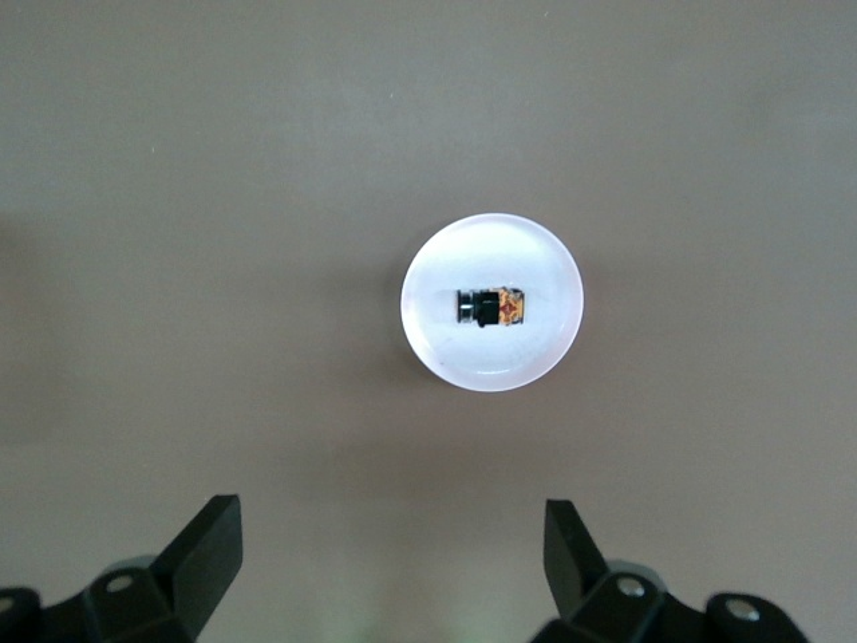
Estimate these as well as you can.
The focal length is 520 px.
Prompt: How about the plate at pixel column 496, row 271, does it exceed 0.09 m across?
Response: Yes.

